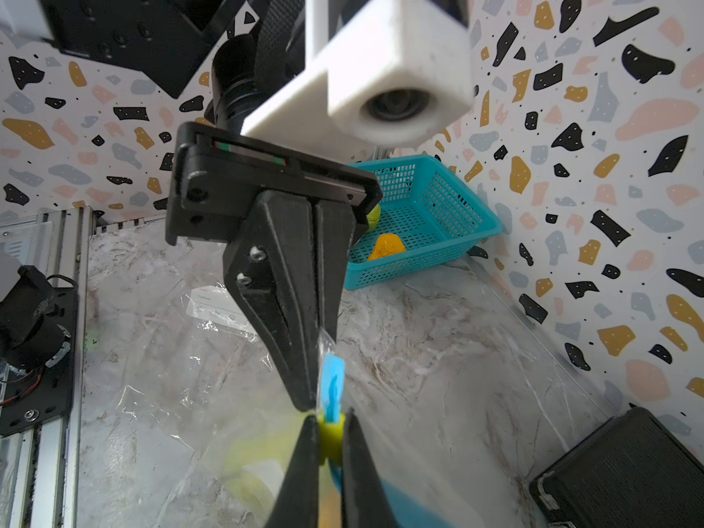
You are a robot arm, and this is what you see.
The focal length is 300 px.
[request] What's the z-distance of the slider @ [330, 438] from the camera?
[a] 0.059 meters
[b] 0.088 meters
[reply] [b]
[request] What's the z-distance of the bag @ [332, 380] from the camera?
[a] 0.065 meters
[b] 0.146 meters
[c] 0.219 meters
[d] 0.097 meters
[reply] [d]
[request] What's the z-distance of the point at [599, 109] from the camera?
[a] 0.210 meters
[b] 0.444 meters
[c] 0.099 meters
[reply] [b]
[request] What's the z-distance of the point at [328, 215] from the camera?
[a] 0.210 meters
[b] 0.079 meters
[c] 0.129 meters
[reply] [c]
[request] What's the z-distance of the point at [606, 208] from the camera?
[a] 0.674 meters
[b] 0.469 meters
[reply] [b]
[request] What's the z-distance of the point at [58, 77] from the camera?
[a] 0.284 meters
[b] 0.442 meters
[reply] [b]
